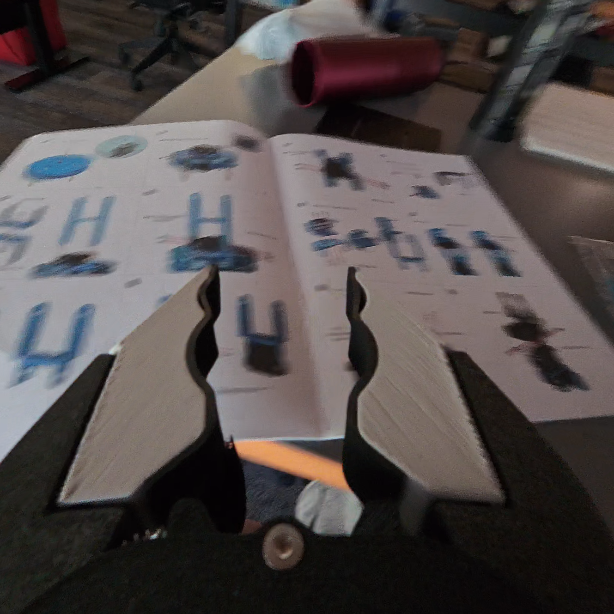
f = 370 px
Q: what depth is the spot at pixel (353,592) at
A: Approximately 47mm
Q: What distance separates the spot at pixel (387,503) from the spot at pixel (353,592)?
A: Approximately 16mm
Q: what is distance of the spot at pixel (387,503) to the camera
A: Approximately 61mm
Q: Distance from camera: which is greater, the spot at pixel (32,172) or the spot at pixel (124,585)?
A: The spot at pixel (32,172)
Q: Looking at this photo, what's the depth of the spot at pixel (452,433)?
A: Approximately 74mm
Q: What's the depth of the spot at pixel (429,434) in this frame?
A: Approximately 73mm
